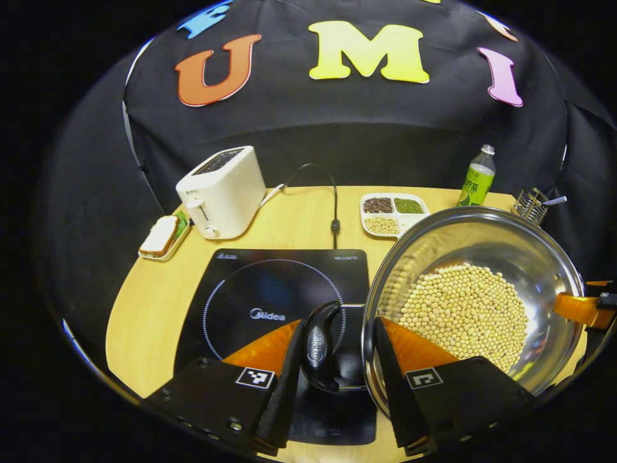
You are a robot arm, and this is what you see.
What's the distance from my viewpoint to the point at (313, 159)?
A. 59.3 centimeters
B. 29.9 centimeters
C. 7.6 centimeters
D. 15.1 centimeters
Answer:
A
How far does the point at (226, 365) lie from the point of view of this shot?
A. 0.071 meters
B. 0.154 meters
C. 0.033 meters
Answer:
A
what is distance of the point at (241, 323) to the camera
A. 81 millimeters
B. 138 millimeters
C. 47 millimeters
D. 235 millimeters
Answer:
D
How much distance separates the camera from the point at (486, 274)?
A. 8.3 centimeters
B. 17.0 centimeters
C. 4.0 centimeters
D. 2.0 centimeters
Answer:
B
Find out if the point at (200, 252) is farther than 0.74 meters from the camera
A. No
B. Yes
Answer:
A
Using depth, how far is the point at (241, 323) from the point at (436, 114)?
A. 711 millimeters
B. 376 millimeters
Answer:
A
